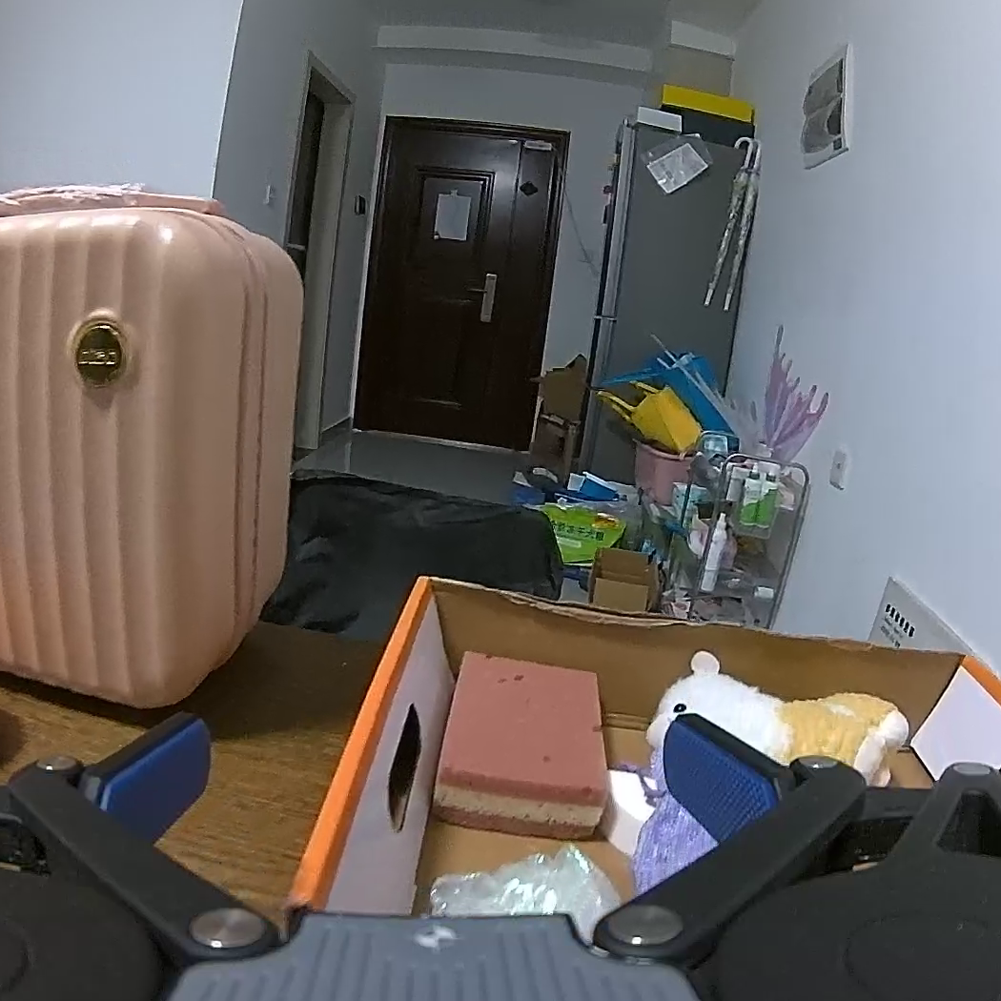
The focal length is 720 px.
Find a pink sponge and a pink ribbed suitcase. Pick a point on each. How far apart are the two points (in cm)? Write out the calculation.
Pink sponge: at (524, 739), depth ≈ 30.0 cm
Pink ribbed suitcase: at (33, 500), depth ≈ 28.1 cm
Difference in the image plane ≈ 24.1 cm
Depth difference = 30.0 - 28.1 = 1.9 cm
Straight-line distance = √(difference in the image plane² + depth difference²) = √(24.1² + 1.9²) = 24.2 cm
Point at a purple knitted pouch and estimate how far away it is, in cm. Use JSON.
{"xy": [667, 839], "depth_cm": 25.1}
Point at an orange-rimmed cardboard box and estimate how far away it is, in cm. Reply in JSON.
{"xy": [367, 739], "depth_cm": 22.3}
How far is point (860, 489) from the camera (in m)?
1.424
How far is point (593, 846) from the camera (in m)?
0.279
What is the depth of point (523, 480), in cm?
324.6
